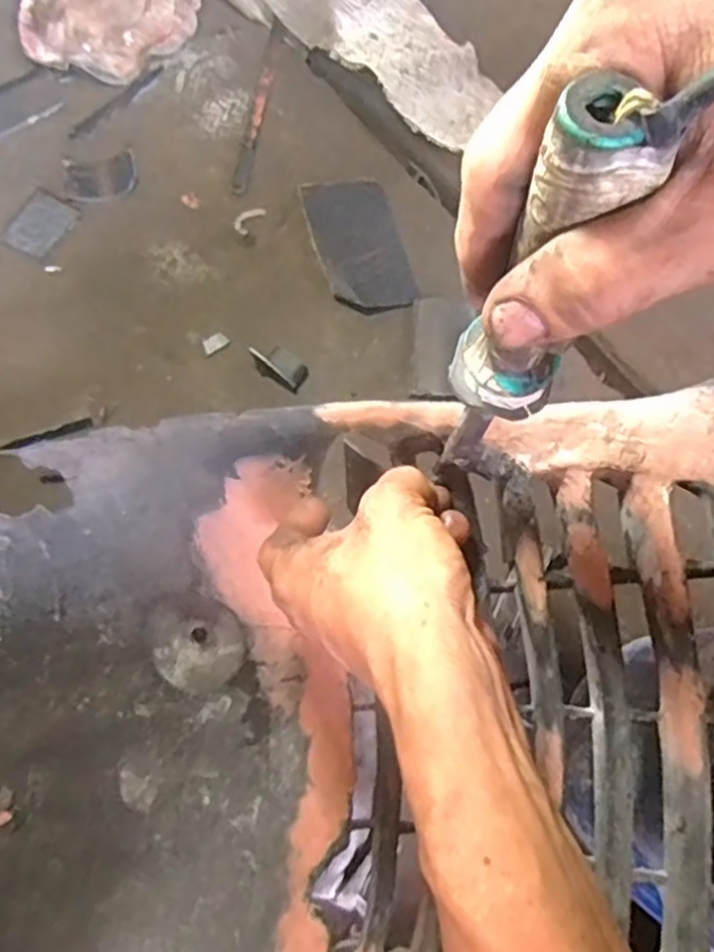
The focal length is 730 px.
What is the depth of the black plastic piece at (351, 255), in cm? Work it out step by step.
Endpoints: (337, 182), (380, 312)
Real size ≈ 10.6 cm
Size in pixels = √((380 − 337)² + (312 − 182)²) = 137 px
Distance = focal length × real size ÷ size in pixels = 730 × 10.6 ÷ 137 = 56.5 cm
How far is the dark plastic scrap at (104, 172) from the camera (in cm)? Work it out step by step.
Endpoints: (64, 182), (137, 171)
Real size ≈ 5.9 cm
Size in pixels = √((137 − 64)² + (182 − 171)²) = 74 px
Distance = focal length × real size ÷ size in pixels = 730 × 5.9 ÷ 74 = 58.2 cm
